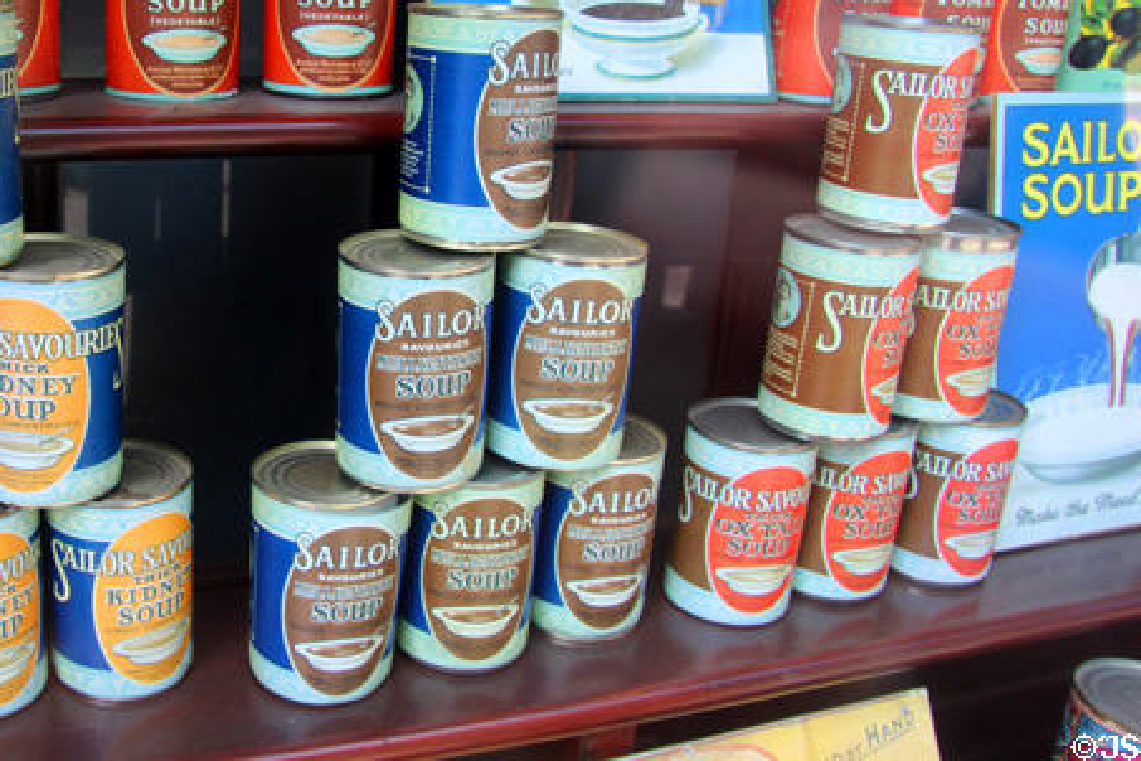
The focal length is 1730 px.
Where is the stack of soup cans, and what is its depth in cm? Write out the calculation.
Location: (462, 399)
Opposite edges: (421, 661), (532, 11)
Apparent size = √((532 - 421)² + (661 - 11)²) = 659 px
Physical size ≈ 29.2 cm
Distance from the camera = focal length · physical size / apparent size = 1730 · 29.2 / 659 = 76.7 cm
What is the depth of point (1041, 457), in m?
0.948
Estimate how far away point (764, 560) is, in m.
0.842
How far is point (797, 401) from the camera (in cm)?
83.0
